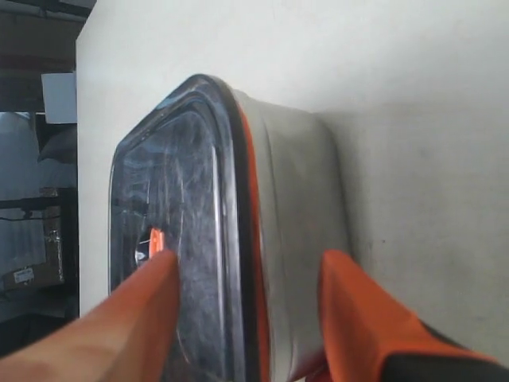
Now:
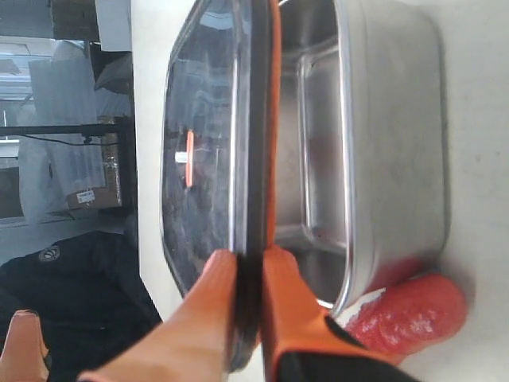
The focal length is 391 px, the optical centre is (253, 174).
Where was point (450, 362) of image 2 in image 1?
out of view
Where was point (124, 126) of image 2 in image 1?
[68, 198]
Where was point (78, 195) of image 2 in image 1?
[15, 274]
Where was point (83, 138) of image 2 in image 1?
[23, 213]
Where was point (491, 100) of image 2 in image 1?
[378, 195]
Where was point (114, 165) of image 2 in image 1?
[57, 238]
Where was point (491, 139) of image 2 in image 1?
[382, 229]
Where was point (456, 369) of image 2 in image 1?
out of view
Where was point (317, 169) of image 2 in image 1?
hidden
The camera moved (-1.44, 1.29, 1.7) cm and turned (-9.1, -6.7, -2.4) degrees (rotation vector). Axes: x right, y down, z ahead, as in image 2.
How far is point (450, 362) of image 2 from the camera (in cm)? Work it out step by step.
In image 1: out of view, so can't triangulate
Depth by eye ≈ 17.1 cm
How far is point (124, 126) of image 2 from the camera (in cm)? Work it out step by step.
In image 1: (68, 198)
Lens distortion: small
Corrected for the turn = (68, 198) rotated by (9.1, 6.7, 2.4) degrees = (121, 129)
Shift in x = 121 - 124 = -3 px, too small to triangulate
Depth by eye ≈ 218.5 cm
